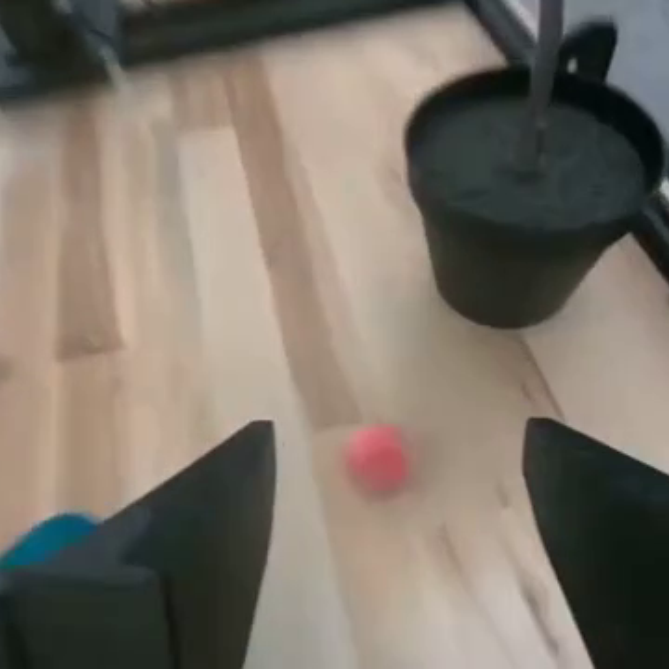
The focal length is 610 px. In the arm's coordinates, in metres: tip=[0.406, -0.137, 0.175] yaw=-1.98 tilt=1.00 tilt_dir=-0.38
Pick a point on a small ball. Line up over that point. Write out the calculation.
Small ball: at (378, 456)
Spot straight below the gripper: (385, 637)
Offset right in the picture: about -0.002 m
Offset up in the picture: about 0.078 m
Picture right, in the arm's axes = (cos(yaw), sin(yaw)) = (cos(-1.98), sin(-1.98)) = (-0.398, -0.917)
Picture up, in the arm's axes = (-sin(yaw), cos(yaw)) = (0.917, -0.398)
Move = offset right * picture right + offset up * picture up = -0.002 * (-0.398, -0.917) + 0.078 * (0.917, -0.398) = (0.072, -0.029) m
Goal = tip + move = (0.406, -0.137) + (0.072, -0.029) = (0.478, -0.166) m
Length of the move = sqrt(0.072^2 + (-0.029)^2) = 0.078 m
Lined up to begin with (within 0.02 m)? 0.078 >= 0.02, so no
